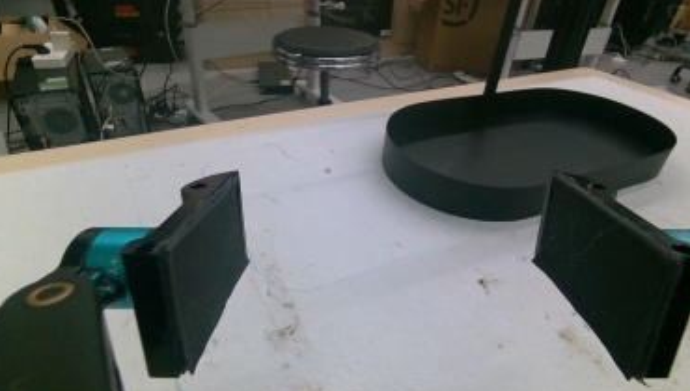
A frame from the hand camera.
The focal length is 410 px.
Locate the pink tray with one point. not in this picture
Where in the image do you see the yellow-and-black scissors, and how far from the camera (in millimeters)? yellow-and-black scissors not visible
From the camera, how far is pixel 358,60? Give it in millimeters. 1095 millimetres
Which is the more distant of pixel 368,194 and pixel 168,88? pixel 168,88
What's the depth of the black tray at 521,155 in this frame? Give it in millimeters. 378 millimetres
